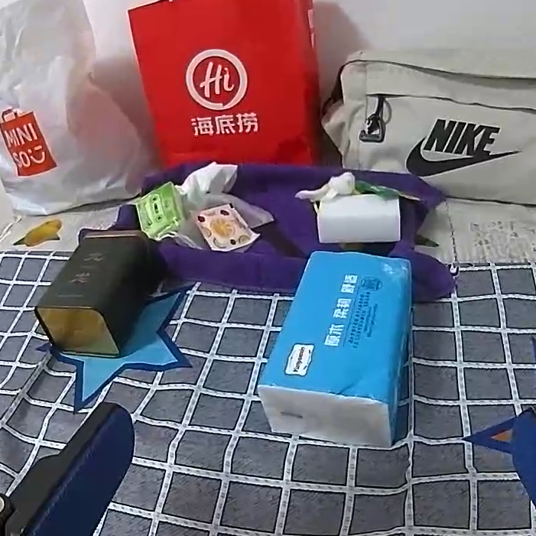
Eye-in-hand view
- Is the tissue pack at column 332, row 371 more likely than the beige Nike bag at column 481, row 126 to fit entirely within the robot hand?
- Yes.
- If the camera can't move and both are equally far away, which of the tissue pack or the beige Nike bag at column 481, row 126 would need a more wide-angle setting to fill the picture?
- The beige Nike bag.
